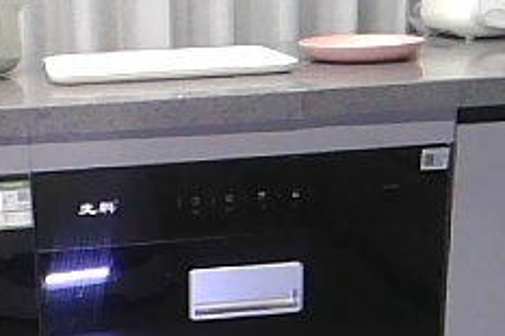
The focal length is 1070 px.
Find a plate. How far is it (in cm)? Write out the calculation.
Pixel: (330, 46)
Opposite edges: (300, 47), (419, 47)
Size in pixels = 419 - 300 = 119 px
Actual size ≈ 17.9 cm
Distance from the camera = focal length × actual size / size in pixels = 1070 × 17.9 / 119 = 160.9 cm
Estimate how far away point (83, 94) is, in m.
1.44
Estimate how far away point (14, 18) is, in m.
1.62
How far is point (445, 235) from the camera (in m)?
1.51
